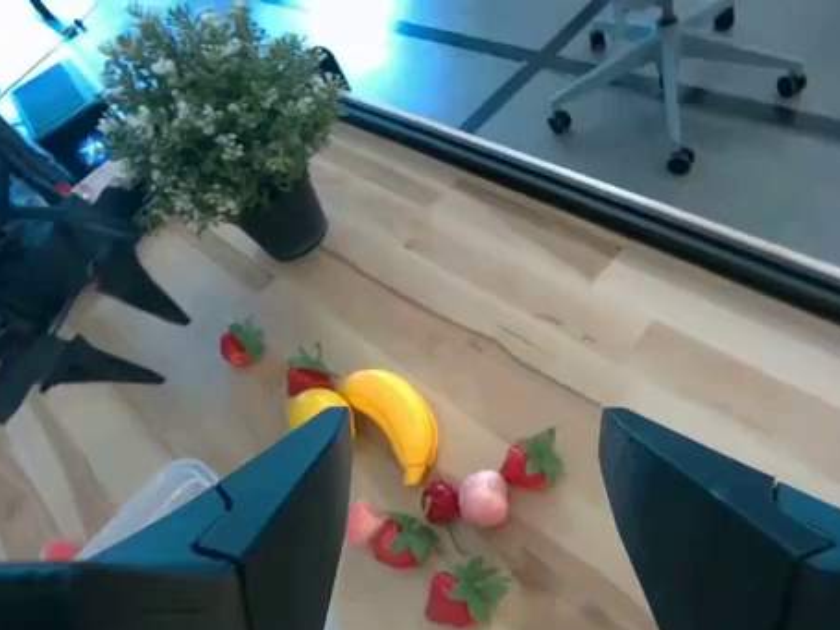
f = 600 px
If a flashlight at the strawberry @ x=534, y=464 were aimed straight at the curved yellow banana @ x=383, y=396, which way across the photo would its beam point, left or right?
left
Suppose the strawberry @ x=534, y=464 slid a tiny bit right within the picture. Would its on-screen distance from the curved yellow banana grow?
yes
